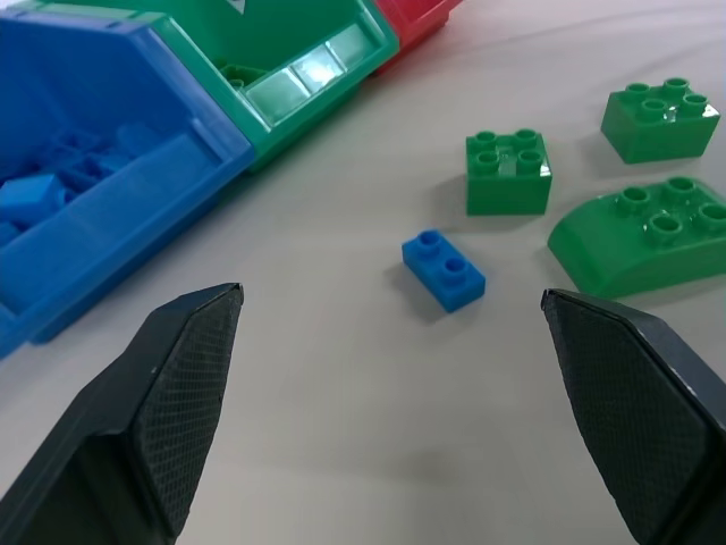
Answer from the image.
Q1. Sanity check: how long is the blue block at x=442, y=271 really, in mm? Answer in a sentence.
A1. End to end, the blue block at x=442, y=271 spans about 30 mm.

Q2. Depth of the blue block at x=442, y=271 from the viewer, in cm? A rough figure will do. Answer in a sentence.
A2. The blue block at x=442, y=271 lies at roughly 15 cm from the camera.

